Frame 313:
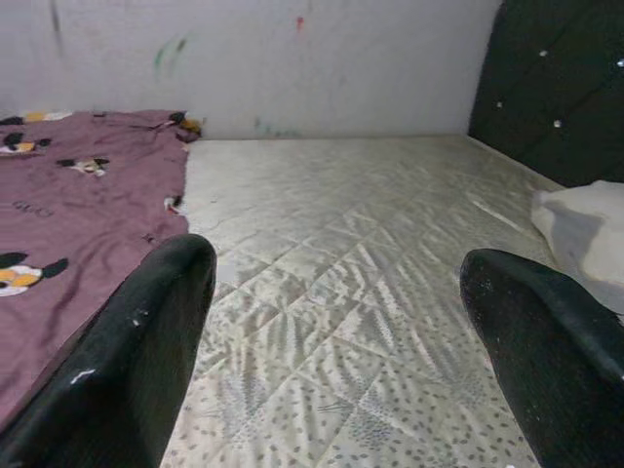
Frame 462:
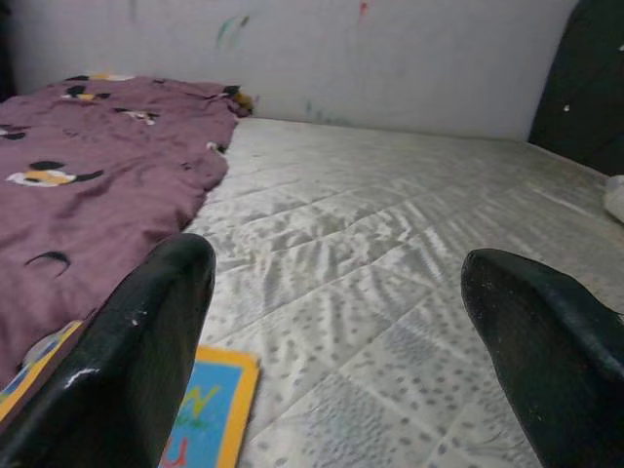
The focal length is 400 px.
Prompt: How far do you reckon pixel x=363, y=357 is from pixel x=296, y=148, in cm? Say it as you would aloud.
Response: seventy-six centimetres

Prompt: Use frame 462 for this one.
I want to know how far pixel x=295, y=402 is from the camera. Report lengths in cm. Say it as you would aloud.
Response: thirty-one centimetres

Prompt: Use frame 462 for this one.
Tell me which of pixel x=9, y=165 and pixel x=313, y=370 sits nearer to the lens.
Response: pixel x=313, y=370

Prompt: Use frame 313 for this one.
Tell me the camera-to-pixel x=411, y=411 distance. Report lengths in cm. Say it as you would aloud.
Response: forty-nine centimetres

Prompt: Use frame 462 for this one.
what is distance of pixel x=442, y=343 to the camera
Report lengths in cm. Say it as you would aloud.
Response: thirty-nine centimetres

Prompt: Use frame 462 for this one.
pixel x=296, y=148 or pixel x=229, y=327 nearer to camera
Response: pixel x=229, y=327

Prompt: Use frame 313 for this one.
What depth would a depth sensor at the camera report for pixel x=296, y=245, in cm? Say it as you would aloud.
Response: eighty-one centimetres

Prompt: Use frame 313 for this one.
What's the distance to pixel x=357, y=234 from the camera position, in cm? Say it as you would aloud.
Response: eighty-six centimetres

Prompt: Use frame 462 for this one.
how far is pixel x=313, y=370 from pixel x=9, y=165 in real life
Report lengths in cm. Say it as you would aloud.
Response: sixty-four centimetres

